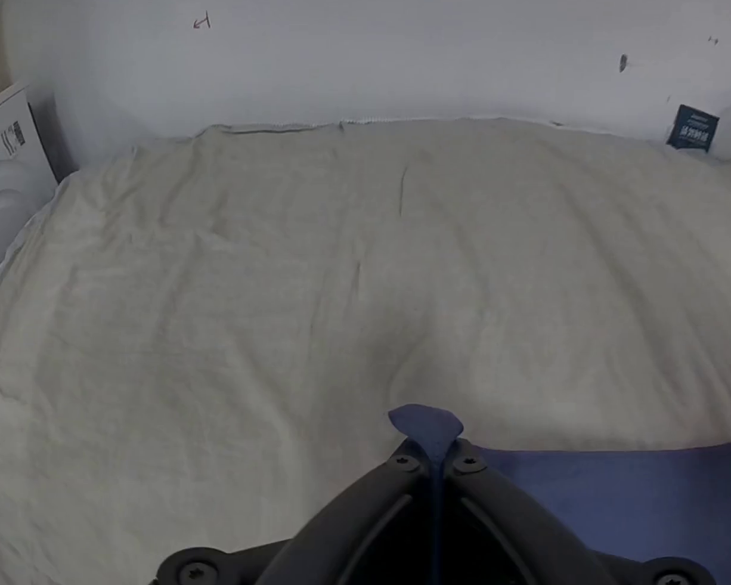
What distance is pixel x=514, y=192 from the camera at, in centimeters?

Around 40.5 centimeters.

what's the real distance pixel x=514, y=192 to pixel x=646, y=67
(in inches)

Somewhere around 24.0 inches.

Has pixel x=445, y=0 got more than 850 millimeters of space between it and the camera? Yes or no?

No.

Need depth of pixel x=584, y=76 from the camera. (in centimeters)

Around 55.5 centimeters.

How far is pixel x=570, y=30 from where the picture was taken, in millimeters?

That's 489 millimeters.

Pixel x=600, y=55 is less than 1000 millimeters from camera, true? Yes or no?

Yes.

